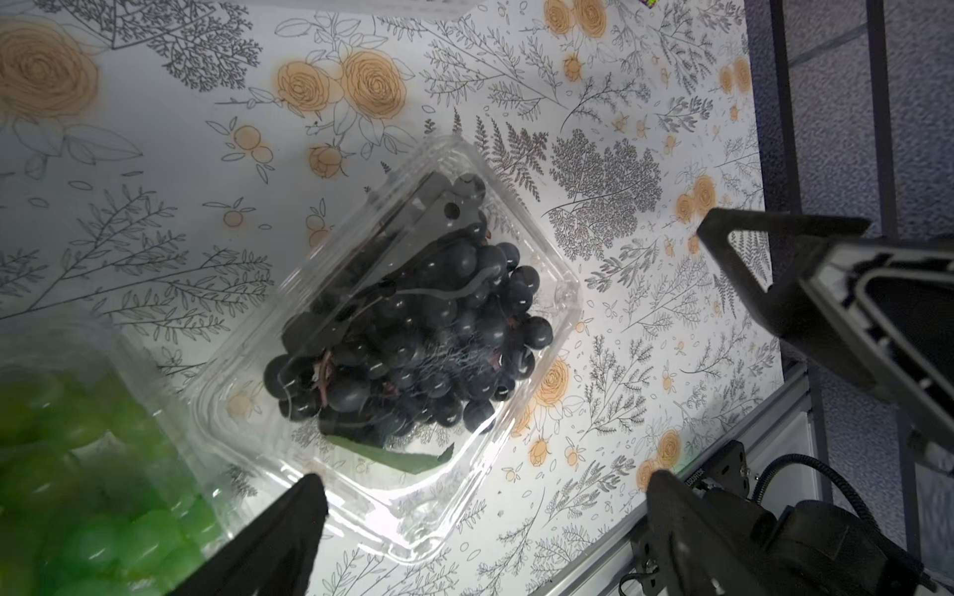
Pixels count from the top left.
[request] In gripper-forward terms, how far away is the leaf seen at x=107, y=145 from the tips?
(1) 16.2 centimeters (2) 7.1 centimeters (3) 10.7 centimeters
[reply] (3) 10.7 centimeters
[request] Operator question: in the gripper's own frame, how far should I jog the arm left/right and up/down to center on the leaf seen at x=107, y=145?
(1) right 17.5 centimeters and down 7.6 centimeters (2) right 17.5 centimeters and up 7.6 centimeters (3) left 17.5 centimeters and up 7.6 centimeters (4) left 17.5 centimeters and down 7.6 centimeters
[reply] (3) left 17.5 centimeters and up 7.6 centimeters
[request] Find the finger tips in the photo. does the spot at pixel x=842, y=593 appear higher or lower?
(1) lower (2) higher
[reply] (1) lower
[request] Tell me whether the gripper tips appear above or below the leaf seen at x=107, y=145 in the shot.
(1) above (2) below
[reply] (2) below
